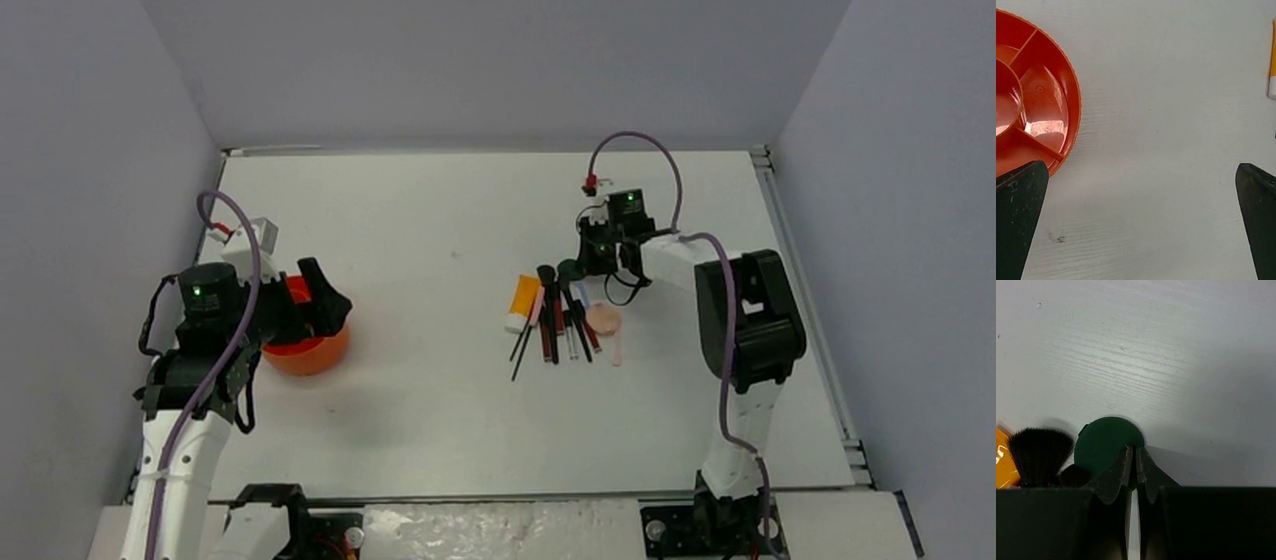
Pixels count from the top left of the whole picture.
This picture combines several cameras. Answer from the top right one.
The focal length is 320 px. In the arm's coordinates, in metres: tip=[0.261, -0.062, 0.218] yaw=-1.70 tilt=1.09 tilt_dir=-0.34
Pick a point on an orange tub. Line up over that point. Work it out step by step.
Orange tub: at (1070, 94)
Spot straight below the gripper: (1077, 177)
Error right in the image ≈ -0.019 m
Error up in the image ≈ 0.067 m
Image right, in the arm's axes = (cos(yaw), sin(yaw)) = (cos(-1.70), sin(-1.70)) = (-0.129, -0.992)
Image up, in the arm's axes = (-sin(yaw), cos(yaw)) = (0.992, -0.129)
Move = error right · image right + error up · image up = -0.019 · (-0.129, -0.992) + 0.067 · (0.992, -0.129) = (0.069, 0.010) m
Target = tip + move = (0.261, -0.062) + (0.069, 0.010) = (0.330, -0.052) m
Length of the move = √(0.069² + 0.010²) = 0.070 m
Lined up before moving (within 0.02 m)? 0.070 ≥ 0.02, so no
